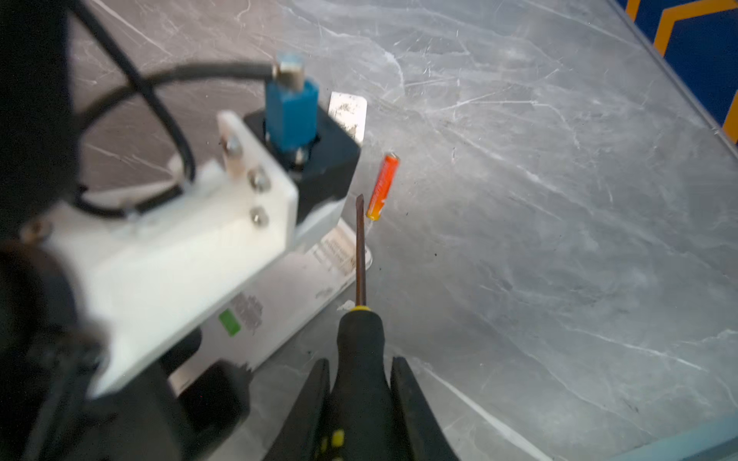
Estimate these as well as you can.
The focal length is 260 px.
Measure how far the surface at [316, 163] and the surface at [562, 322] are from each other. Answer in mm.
approx. 234mm
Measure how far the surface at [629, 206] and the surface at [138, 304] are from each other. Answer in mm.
approx. 378mm
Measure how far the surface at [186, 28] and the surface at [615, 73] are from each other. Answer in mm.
approx. 521mm
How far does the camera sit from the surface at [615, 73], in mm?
approx. 335mm
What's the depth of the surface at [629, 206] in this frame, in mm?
approx. 257mm
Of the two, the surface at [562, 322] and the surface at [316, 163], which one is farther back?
the surface at [562, 322]
